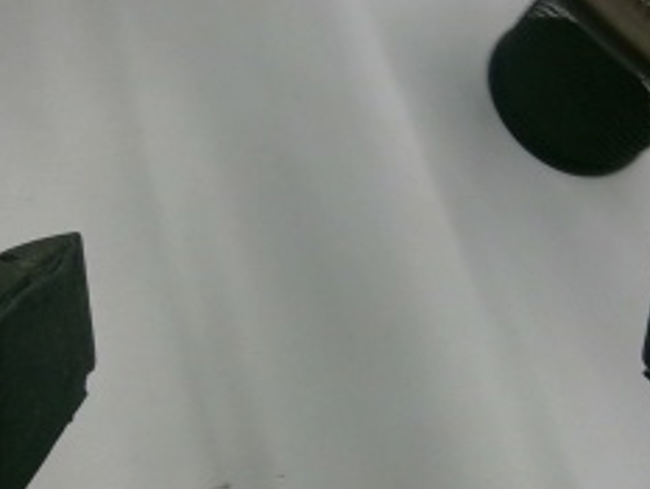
From where the picture was taken, the point at (x=475, y=244) is about 10 in away.
Between the point at (x=606, y=289) and the point at (x=319, y=333), the one more in the foreground is the point at (x=319, y=333).
From the viewpoint of this photo, the point at (x=550, y=278) is 10 in away.
From the point at (x=550, y=278) to the point at (x=606, y=289) it is 1 in.
